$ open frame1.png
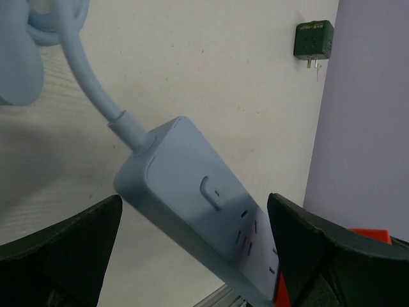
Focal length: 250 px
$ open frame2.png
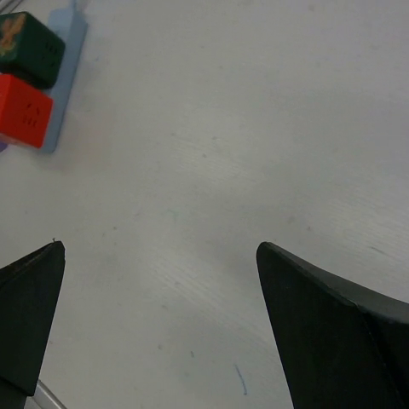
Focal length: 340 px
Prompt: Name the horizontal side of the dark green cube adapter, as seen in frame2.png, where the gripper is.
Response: right

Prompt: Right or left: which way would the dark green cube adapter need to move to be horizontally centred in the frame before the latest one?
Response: left

